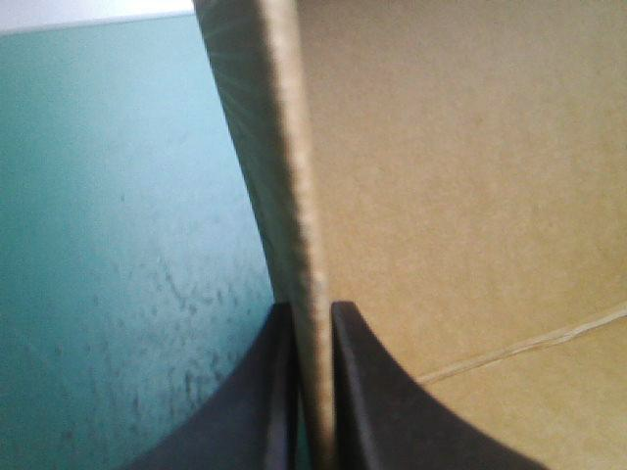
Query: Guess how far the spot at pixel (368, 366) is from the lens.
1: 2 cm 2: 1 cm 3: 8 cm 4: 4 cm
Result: 3
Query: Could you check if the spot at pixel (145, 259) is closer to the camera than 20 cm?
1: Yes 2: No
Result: 2
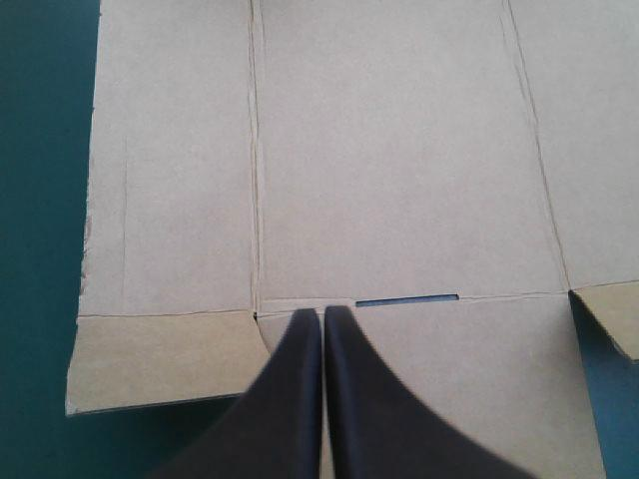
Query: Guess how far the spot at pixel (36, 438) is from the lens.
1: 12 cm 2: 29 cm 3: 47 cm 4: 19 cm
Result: 2
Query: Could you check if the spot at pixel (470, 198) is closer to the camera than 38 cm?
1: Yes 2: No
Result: 1
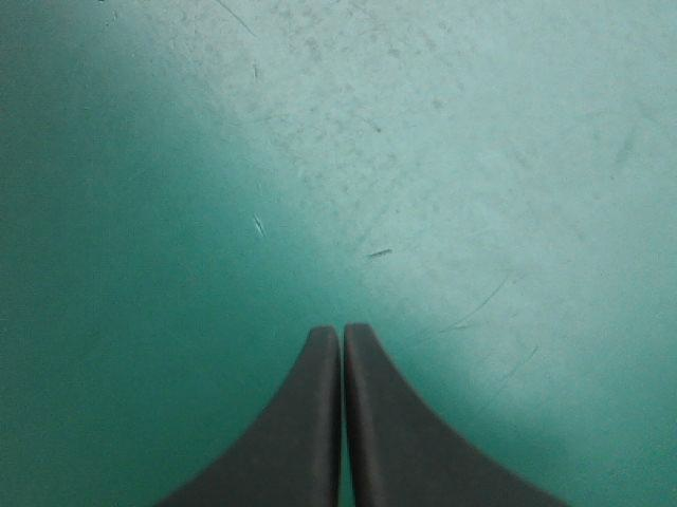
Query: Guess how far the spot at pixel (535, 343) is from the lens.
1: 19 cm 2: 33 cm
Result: 1
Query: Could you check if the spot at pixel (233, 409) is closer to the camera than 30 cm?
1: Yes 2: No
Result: 1
